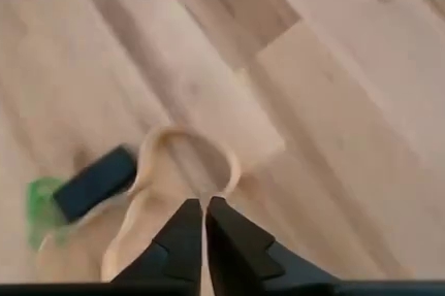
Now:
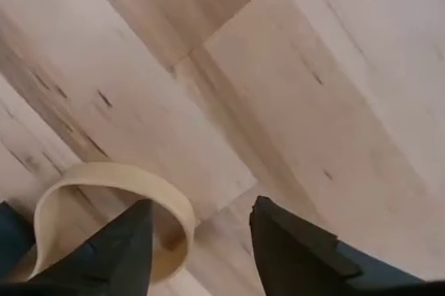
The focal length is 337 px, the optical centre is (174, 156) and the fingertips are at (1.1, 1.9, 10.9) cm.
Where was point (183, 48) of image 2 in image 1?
[242, 59]
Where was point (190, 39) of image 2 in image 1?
[247, 53]
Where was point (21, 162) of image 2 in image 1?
[138, 122]
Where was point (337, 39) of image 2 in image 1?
[343, 55]
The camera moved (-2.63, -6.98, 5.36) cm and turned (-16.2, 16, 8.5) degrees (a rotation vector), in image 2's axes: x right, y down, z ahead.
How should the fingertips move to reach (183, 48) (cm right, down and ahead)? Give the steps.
Match in image 1: (242, 59)
Lens distortion: small
Without the rotation = (242, 59) rotated by (16.2, -16, -8.5) degrees = (125, -58)
Shift in y = -58 - 48 = -106 px
Pixels from centre = -58 - 156 = -214 px
Depth = (focal length · move down - pixels from centre · move ahead) / shift = (337 · (-6.98) - (-214) · 5.36) / (-106) = (-2352.26 - (-1147.04)) / (-106) = -1205.22 / (-106) = 11.4 cm
Right of the camera = (x - centre x) · depth / focal length = (183 - 174) · 11.4 / 337 = 0.3 cm
Down from the camera = (y - centre y) · depth / focal length = (48 - 156) · 11.4 / 337 = -3.7 cm
From the fingertips = (right, down, depth) - fingertips = (0.3, -3.7, 11.4) - (1.1, 1.9, 10.9) = (-0.8, -5.6, 0.5) cm
Between the fingers? no
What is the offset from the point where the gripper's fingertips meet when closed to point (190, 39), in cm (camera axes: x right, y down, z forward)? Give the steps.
Match in image 1: (247, 53)
Lens distortion: small
Without the rotation = (247, 53) rotated by (16.2, -16, -8.5) degrees = (129, -66)
Shift in y = -66 - 39 = -105 px
Pixels from centre = -66 - 156 = -222 px
Depth = (focal length · move down - pixels from centre · move ahead) / shift = (337 · (-6.98) - (-222) · 5.36) / (-105) = (-2352.26 - (-1189.92)) / (-105) = -1162.34 / (-105) = 11.1 cm
Right of the camera = (x - centre x) · depth / focal length = (190 - 174) · 11.1 / 337 = 0.5 cm
Down from the camera = (y - centre y) · depth / focal length = (39 - 156) · 11.1 / 337 = -3.9 cm
From the fingertips = (right, down, depth) - fingertips = (0.5, -3.9, 11.1) - (1.1, 1.9, 10.9) = (-0.6, -5.8, 0.2) cm
Between the fingers? no
